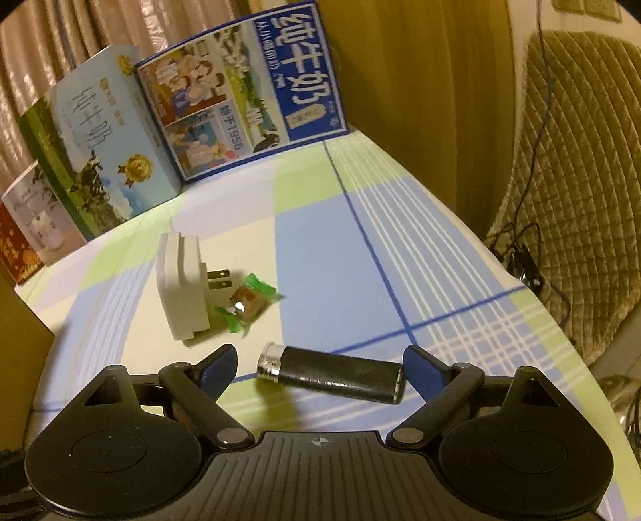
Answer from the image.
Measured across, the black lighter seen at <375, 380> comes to 2.2 cm.
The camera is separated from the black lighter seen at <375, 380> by 15.0 cm.
